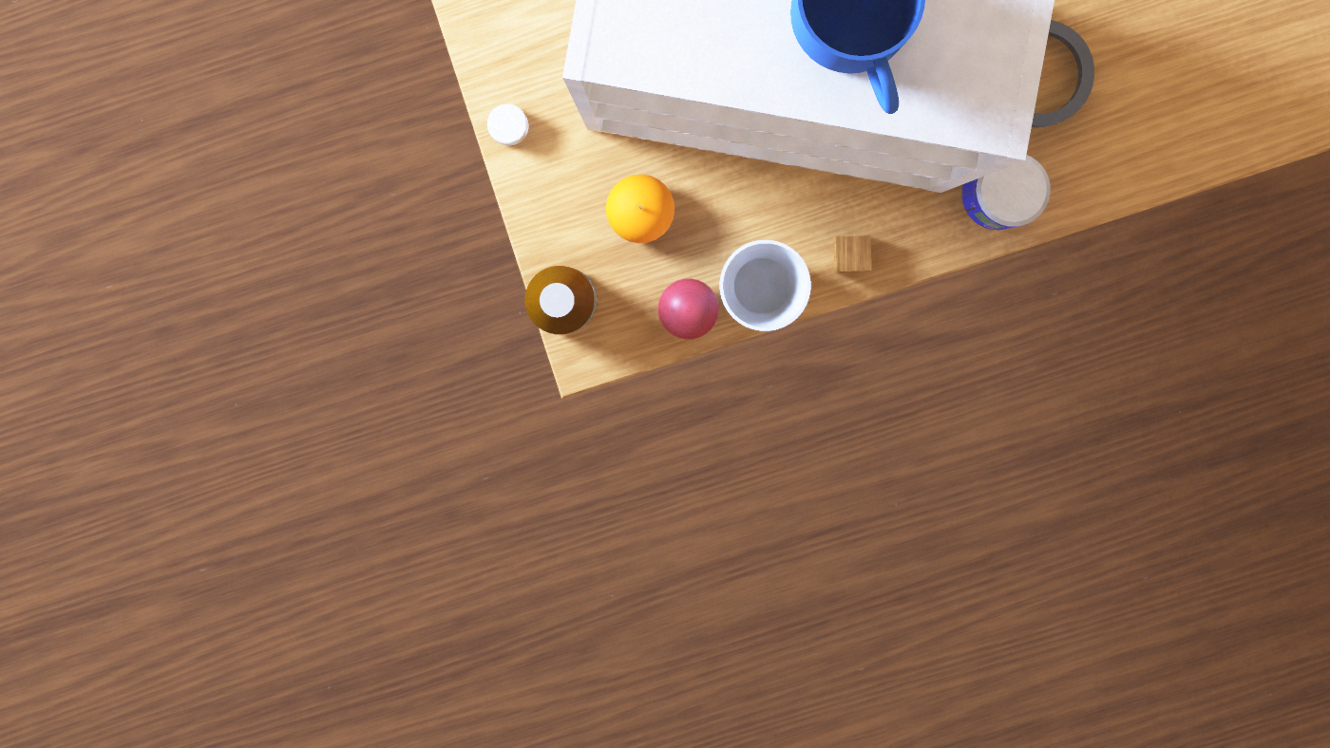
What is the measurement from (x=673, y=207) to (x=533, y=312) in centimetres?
18.1

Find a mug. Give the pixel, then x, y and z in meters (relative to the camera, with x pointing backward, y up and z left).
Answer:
(858, 37), at (-1.859, 0.240, -0.138)

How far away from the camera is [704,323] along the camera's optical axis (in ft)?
7.858

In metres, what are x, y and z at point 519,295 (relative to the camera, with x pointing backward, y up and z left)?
(-3.255, 0.098, 0.182)

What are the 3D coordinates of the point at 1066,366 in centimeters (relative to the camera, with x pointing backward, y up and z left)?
(-325.7, 0.9, -50.1)

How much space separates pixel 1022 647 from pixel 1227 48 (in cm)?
105.6

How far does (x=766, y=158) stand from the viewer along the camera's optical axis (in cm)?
242.6

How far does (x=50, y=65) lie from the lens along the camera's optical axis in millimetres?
3248

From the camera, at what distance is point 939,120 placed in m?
1.864

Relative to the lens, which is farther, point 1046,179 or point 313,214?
point 313,214

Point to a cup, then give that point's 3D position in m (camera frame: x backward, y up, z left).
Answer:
(765, 285), at (-2.439, 0.083, -0.094)

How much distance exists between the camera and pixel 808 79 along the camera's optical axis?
6.114 feet

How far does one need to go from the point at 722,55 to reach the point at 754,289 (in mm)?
597

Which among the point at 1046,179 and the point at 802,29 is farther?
the point at 1046,179

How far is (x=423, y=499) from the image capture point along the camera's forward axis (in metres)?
3.263

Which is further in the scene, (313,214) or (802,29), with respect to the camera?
(313,214)

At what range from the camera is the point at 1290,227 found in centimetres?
325.2

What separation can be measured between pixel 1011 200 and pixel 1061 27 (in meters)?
0.200

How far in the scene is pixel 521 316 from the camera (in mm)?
3256
